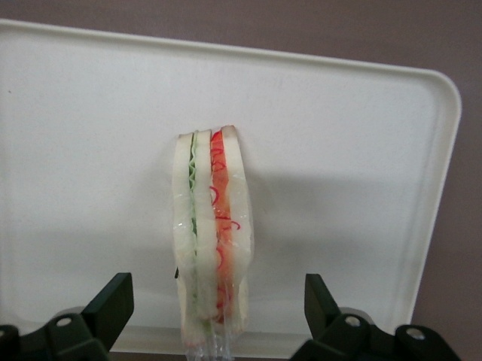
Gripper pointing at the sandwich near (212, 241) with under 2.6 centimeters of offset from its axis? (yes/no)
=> yes
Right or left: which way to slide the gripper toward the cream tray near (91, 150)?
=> left
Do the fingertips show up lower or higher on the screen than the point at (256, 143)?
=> lower
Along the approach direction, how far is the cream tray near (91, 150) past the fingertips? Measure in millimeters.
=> 84
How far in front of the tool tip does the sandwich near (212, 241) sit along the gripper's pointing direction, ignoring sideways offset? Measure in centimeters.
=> 2.1
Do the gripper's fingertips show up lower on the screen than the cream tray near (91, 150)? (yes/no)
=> yes
